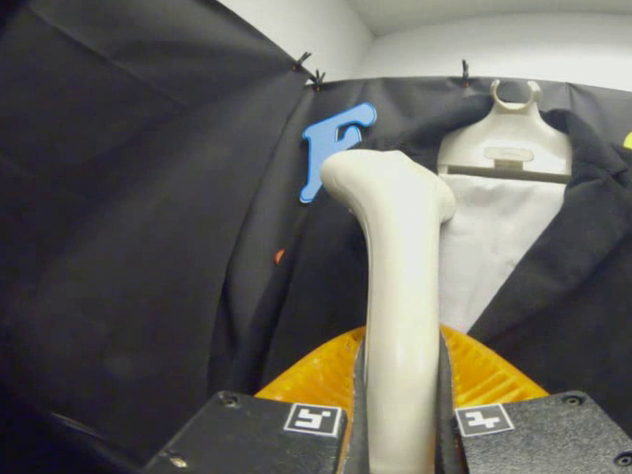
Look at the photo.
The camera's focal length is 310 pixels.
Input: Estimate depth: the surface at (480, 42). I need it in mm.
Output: 1024 mm
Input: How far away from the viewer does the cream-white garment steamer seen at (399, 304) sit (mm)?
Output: 117 mm
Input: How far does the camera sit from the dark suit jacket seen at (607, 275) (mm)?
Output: 125 mm
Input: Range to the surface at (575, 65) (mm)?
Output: 628 mm
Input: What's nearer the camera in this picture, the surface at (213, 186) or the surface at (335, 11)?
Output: the surface at (213, 186)
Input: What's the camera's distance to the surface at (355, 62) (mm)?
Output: 1602 mm
